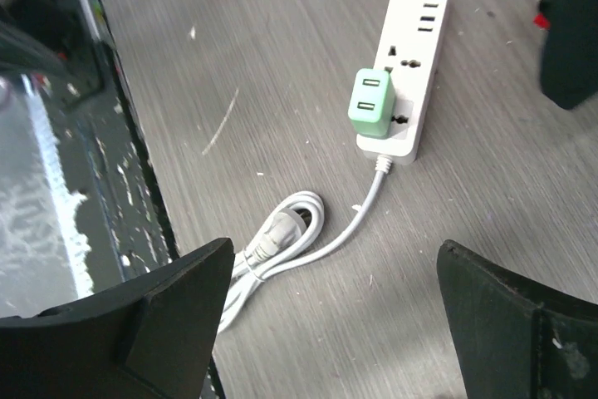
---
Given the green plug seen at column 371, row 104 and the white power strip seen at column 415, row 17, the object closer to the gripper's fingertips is the green plug.
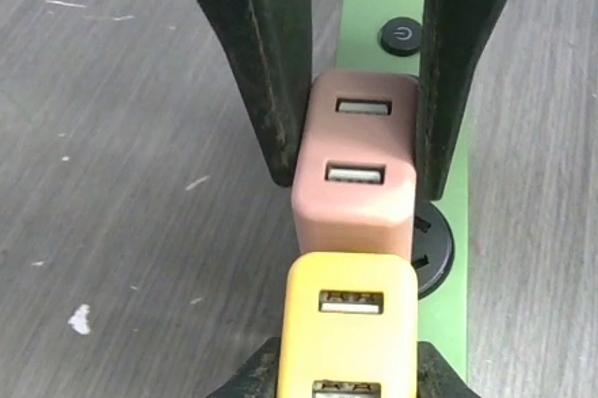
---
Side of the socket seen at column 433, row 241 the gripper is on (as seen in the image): left
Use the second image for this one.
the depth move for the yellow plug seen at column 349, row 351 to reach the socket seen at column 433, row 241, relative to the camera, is farther
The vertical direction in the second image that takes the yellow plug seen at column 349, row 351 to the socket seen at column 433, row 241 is up.
